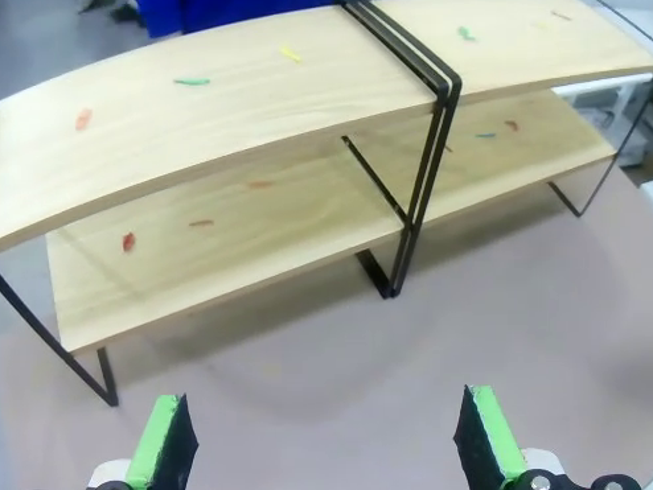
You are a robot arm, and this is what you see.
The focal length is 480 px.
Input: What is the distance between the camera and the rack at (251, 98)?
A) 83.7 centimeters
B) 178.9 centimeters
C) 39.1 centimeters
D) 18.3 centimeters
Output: C
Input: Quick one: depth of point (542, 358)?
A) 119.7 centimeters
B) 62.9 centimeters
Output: B
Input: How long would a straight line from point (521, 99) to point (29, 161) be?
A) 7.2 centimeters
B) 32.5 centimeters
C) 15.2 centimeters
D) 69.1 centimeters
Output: D
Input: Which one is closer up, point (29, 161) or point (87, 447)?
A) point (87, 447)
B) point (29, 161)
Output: B
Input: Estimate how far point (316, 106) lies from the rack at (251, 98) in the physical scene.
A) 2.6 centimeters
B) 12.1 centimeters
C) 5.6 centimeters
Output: C
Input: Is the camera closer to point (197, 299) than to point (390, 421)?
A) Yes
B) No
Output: A
